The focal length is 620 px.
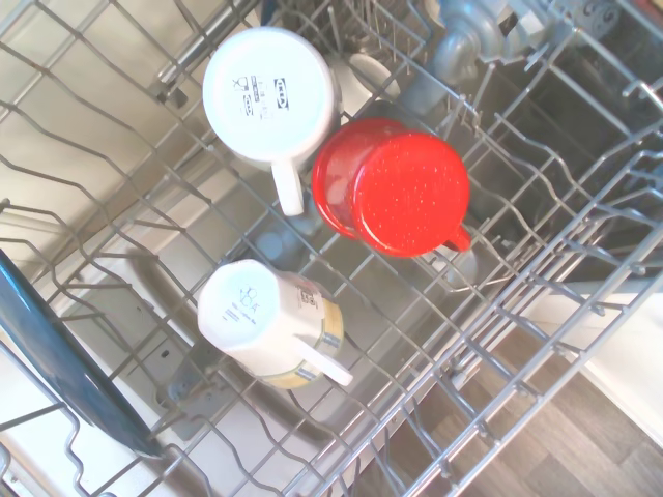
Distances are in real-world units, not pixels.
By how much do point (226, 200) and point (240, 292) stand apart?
1.408 ft

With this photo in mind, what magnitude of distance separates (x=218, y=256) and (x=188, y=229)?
0.05 m

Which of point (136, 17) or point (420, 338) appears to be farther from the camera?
point (420, 338)

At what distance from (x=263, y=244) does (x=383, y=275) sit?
33.9cm

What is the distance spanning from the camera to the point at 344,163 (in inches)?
16.17

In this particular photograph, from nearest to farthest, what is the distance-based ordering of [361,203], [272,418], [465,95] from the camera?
1. [361,203]
2. [465,95]
3. [272,418]

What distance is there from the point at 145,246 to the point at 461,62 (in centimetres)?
48.7

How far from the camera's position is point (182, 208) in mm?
793

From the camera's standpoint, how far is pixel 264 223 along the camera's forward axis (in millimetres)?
506

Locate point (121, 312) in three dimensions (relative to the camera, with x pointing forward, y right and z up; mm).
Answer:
(741, -260, -71)

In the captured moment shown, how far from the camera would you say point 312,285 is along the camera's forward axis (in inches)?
17.08

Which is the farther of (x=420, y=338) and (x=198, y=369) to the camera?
(x=420, y=338)

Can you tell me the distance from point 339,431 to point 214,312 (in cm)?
43.8

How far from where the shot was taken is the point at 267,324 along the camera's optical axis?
378mm

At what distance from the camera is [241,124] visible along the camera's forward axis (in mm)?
417

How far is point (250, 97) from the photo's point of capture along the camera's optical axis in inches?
16.36

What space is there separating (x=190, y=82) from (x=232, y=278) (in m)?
0.24

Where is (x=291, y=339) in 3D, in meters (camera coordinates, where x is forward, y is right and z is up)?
(0.394, -0.031, -0.055)

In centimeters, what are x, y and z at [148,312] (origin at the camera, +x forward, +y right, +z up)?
(74.8, -23.0, -7.2)

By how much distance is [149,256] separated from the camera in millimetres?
781

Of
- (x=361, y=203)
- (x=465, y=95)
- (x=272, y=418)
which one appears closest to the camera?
(x=361, y=203)

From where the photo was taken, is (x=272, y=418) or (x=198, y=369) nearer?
(x=198, y=369)

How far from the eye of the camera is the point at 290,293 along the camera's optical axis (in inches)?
15.46
